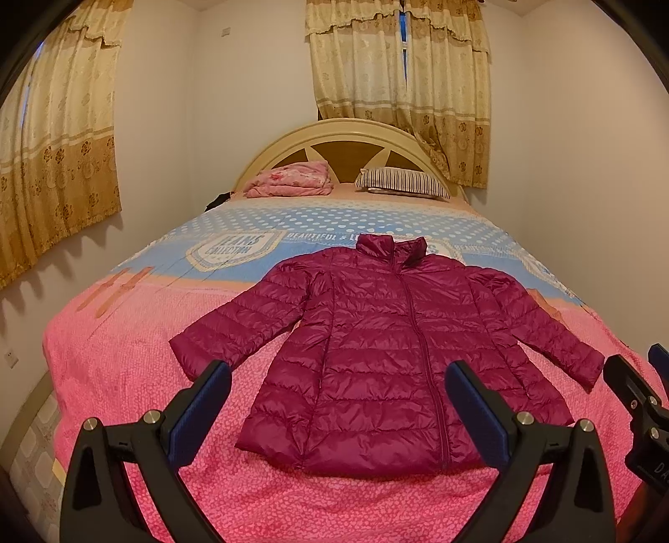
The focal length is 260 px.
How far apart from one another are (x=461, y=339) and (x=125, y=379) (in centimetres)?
59.0

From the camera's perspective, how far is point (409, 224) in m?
1.03

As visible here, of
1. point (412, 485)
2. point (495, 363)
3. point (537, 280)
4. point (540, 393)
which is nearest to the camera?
point (412, 485)

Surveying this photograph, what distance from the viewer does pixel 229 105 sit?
1.71m

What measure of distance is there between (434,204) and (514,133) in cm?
120.8

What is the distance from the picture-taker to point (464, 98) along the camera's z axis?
142.8 cm

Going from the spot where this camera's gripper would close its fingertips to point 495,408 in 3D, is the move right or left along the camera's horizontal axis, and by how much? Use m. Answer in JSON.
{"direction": "right", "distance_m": 0.055}

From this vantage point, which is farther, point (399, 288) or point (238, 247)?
point (238, 247)

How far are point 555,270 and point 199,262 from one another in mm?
2193

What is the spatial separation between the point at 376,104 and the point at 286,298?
6.149 feet

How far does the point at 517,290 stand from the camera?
1.669 ft

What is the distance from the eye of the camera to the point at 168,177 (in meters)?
1.72

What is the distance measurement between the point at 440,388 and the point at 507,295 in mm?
343

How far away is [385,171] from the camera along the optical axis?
1.64 m

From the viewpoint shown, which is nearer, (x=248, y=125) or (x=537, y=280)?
(x=537, y=280)

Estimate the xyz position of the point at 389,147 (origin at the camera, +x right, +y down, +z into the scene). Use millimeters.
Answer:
(407, -1081, 1752)

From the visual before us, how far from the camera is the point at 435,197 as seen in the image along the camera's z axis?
63.52 inches

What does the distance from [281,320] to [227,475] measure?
0.946ft

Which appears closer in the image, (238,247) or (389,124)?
(238,247)

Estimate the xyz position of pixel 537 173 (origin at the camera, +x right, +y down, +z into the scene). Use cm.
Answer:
(167.7, -95.9, 151.0)

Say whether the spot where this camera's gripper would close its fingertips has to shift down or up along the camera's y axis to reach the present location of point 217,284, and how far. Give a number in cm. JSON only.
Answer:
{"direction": "up", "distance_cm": 4.1}

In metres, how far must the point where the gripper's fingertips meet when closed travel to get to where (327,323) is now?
0.31

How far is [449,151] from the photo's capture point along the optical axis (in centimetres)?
166.8

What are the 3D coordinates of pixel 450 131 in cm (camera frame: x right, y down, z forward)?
(88.3, -120.9, 158.9)

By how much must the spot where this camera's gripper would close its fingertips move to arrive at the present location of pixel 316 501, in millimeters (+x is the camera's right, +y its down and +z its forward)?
(-22, 202, 80)

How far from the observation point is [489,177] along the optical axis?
1.77 meters

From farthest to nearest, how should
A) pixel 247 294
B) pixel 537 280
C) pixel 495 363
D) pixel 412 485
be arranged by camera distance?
1. pixel 537 280
2. pixel 247 294
3. pixel 495 363
4. pixel 412 485
